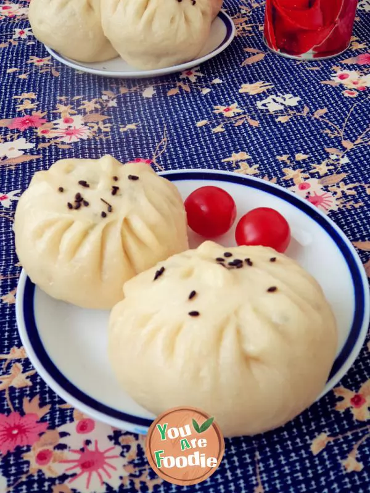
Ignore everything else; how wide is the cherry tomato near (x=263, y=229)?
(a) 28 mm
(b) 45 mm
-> a
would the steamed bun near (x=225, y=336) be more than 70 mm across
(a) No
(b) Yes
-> b
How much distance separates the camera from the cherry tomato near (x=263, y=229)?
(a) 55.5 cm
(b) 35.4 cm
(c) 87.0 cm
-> b
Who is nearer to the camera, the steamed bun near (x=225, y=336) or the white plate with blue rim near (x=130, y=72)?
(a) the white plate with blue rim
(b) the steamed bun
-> b
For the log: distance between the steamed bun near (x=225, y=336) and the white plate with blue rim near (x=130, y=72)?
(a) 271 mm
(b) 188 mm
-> a
